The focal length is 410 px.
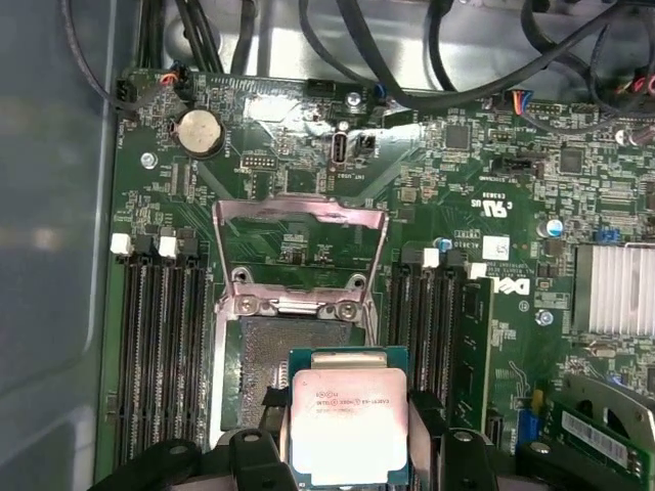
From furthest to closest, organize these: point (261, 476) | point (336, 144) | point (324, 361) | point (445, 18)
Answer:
point (445, 18) → point (336, 144) → point (324, 361) → point (261, 476)

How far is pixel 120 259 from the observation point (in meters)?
0.180

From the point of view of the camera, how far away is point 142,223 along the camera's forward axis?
192mm

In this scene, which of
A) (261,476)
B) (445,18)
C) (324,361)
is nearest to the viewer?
(261,476)

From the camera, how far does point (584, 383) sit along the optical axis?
0.537ft

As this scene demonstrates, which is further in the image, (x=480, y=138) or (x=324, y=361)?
(x=480, y=138)

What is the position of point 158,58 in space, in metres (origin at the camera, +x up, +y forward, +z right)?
(0.099, 0.207, -0.088)

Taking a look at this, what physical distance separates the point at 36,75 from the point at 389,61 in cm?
15.6

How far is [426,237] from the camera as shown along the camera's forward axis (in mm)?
198

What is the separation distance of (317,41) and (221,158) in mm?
80

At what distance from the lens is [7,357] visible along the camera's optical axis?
0.134m

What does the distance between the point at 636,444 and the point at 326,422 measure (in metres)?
0.105

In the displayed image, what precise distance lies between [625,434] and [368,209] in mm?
133

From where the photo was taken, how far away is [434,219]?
0.649 ft

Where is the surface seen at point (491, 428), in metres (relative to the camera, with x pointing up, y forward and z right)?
(-0.083, 0.188, 0.077)

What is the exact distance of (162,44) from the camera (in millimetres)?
208

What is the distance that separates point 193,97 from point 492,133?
146 mm

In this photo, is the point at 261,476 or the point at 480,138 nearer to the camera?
the point at 261,476

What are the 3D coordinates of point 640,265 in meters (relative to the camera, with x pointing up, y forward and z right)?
(-0.007, 0.194, 0.152)

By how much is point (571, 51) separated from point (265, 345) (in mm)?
212

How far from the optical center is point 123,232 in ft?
0.627

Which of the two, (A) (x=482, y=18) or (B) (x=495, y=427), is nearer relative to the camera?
(B) (x=495, y=427)

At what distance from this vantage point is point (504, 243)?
199mm
